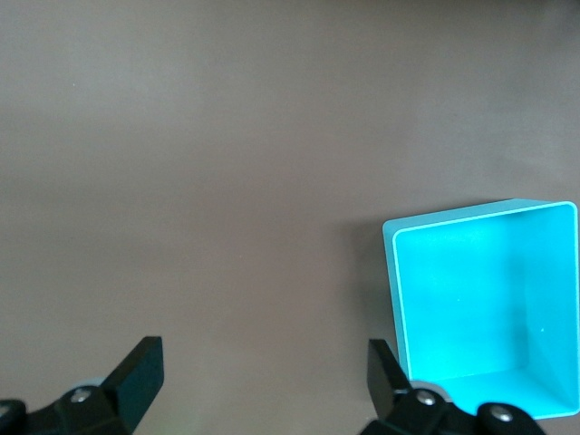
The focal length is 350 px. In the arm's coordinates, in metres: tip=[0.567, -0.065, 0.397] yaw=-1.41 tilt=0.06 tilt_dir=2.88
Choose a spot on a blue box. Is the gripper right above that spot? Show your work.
Blue box: at (395, 290)
Spot straight below the gripper: (289, 214)
Gap right in the picture ≈ 0.154 m
Gap up in the picture ≈ -0.103 m
Picture right, in the arm's axes = (cos(yaw), sin(yaw)) = (cos(-1.41), sin(-1.41)) = (0.160, -0.987)
Picture up, in the arm's axes = (-sin(yaw), cos(yaw)) = (0.987, 0.160)
Move = gap right × picture right + gap up × picture up = 0.154 × (0.160, -0.987) + (-0.103) × (0.987, 0.160) = (-0.077, -0.168) m
Target = tip + move = (0.567, -0.065) + (-0.077, -0.168) = (0.490, -0.233) m
Distance to move = √((-0.077)² + (-0.168)²) = 0.185 m
Lined up (within 0.02 m)? 0.185 ≥ 0.02, so no
